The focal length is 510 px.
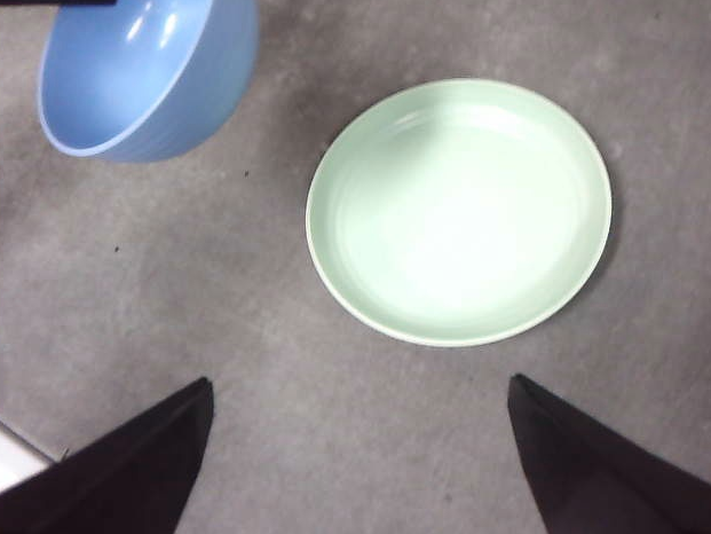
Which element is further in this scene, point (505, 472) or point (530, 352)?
point (530, 352)

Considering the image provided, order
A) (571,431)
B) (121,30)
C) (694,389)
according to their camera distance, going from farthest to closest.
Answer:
(121,30) > (694,389) > (571,431)

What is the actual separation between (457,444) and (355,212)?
173 millimetres

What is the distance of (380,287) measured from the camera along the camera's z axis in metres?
0.354

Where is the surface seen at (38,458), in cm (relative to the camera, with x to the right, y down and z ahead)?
(-22.5, 13.6, 36.9)

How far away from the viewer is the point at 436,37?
42.8cm

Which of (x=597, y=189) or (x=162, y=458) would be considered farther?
(x=597, y=189)

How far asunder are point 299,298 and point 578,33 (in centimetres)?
29.5

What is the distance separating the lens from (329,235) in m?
0.370

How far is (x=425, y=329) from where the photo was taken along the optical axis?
12.93 inches

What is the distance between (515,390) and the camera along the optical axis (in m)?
0.117

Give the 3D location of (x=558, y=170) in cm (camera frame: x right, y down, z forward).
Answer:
(13.8, -6.6, 35.2)

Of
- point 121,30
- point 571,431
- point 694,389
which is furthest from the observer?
point 121,30

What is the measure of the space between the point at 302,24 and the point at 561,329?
1.126 feet

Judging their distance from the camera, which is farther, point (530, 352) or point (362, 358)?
point (362, 358)

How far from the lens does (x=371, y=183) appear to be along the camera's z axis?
38.4 cm

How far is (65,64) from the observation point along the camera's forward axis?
0.308 meters

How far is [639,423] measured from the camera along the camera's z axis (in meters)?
0.294

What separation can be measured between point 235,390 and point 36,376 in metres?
0.163

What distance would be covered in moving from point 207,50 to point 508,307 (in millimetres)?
224

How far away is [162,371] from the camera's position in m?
0.373

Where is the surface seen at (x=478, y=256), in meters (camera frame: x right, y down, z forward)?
(0.083, -0.007, 0.347)

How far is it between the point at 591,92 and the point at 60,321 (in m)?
0.439
